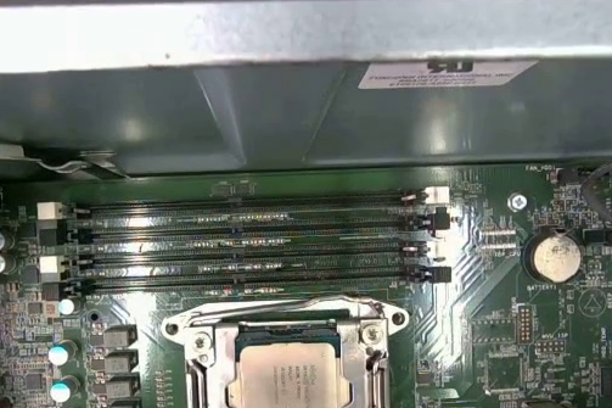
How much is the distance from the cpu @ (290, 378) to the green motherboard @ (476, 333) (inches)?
Around 3.2 inches, point to point.

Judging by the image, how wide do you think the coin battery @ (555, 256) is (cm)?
About 2.3 centimeters across.

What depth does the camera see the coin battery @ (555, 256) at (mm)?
Depth: 199 millimeters.

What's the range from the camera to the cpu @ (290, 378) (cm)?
Close to 19.6 centimeters.

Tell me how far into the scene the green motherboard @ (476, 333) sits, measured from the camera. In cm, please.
Approximately 20.6 centimeters.

